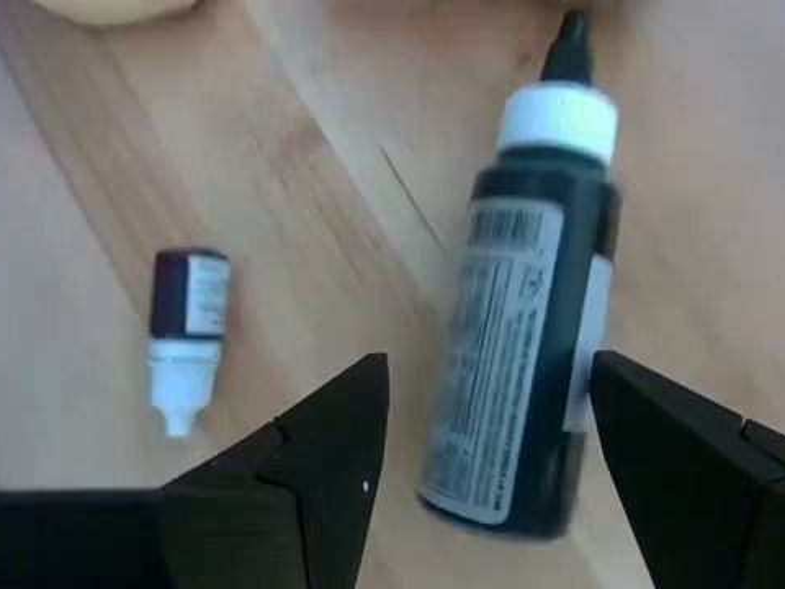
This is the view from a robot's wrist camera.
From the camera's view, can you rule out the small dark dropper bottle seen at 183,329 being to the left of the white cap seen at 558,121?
No.
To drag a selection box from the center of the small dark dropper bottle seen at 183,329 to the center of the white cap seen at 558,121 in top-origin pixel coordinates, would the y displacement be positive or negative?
Negative.
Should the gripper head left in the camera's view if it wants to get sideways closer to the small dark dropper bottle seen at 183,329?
Yes.
